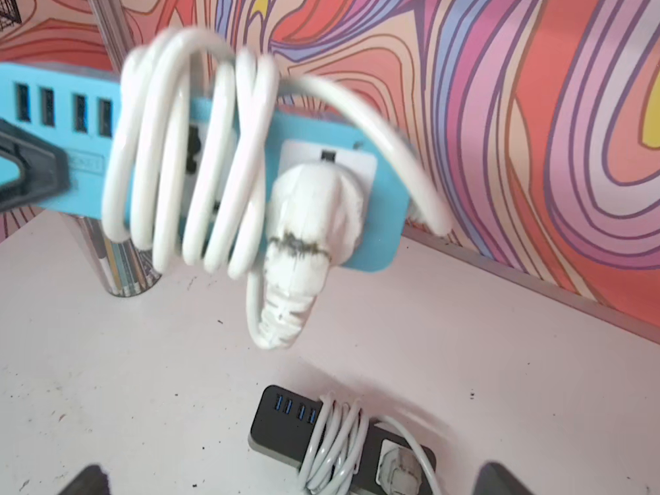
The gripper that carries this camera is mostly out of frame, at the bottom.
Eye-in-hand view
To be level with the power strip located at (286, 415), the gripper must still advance 217 millimetres.
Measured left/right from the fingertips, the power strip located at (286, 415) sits 5 millimetres left.
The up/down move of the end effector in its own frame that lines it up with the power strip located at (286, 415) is 212 millimetres down.
